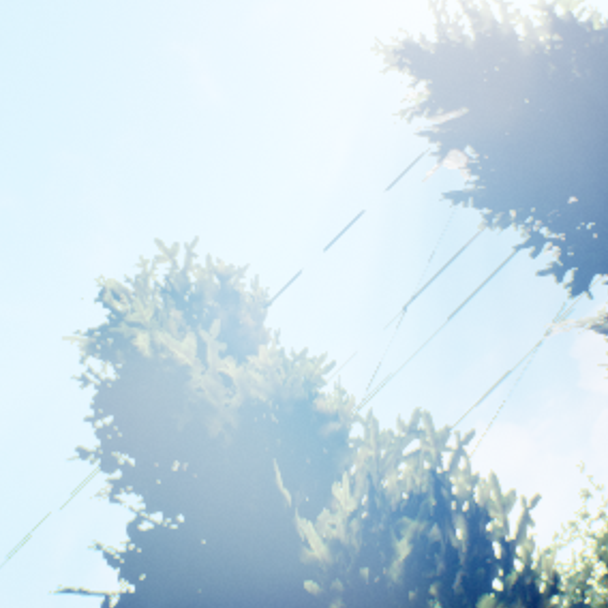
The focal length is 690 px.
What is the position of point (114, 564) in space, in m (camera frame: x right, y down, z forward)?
(-1.89, 2.53, 7.25)

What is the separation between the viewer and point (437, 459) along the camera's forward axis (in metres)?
6.81

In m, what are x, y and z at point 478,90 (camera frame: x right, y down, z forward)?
(2.05, -2.54, 7.81)

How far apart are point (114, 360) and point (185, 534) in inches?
84.4

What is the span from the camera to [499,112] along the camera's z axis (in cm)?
766

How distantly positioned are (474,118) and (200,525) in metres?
5.89

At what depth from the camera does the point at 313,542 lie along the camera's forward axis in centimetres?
592

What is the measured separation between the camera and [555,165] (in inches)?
290

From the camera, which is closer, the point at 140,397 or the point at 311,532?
the point at 311,532

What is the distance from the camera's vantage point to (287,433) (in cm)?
736

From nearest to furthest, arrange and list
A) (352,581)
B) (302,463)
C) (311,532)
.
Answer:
(352,581) → (311,532) → (302,463)

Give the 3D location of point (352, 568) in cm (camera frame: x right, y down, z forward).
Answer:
(38, 205, 578)

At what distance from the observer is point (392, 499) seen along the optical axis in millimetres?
7396

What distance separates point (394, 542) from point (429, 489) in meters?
0.92

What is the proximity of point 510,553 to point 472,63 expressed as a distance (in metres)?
5.10

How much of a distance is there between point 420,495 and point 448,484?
1.38 feet

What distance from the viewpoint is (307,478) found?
7.58m

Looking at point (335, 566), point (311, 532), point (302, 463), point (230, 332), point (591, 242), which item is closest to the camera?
point (311, 532)

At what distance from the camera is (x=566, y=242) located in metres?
7.18

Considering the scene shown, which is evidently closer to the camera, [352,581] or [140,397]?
[352,581]

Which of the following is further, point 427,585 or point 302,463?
point 302,463

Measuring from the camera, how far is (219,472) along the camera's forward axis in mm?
6749

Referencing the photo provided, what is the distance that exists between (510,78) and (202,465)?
6.11m
